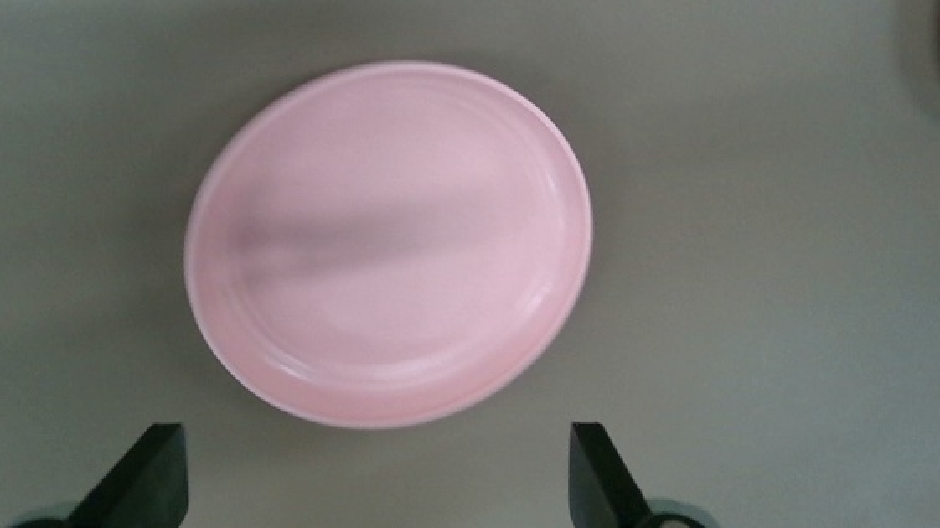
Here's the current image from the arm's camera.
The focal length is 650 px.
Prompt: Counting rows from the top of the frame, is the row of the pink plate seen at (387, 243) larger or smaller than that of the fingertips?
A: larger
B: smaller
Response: B

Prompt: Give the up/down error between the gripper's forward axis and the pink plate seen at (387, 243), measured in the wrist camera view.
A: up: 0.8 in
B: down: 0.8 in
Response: A

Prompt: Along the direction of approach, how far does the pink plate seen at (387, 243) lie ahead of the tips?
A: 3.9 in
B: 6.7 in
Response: B

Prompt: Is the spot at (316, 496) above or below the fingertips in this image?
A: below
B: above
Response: A

